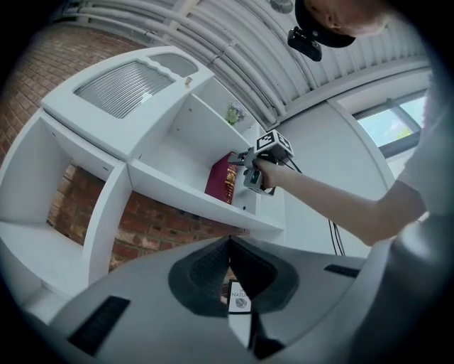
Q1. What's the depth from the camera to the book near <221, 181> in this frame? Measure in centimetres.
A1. 43.2 cm

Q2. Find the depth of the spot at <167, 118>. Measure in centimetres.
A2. 25.4 cm

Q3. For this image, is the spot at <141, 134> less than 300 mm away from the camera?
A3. yes

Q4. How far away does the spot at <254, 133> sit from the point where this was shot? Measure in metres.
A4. 0.606 m

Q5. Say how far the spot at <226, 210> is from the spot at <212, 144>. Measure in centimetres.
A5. 33.0 cm

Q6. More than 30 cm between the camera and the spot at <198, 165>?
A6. yes

